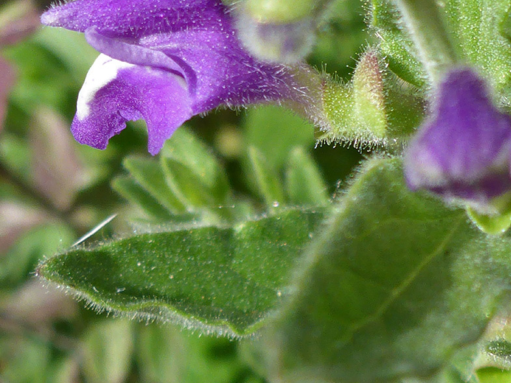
**Question:** How far does the small flower bud seen at (x=470, y=147) sit from the green sepal seen at (x=369, y=106)?
A: 0.022m B: 0.011m
**Answer:** B

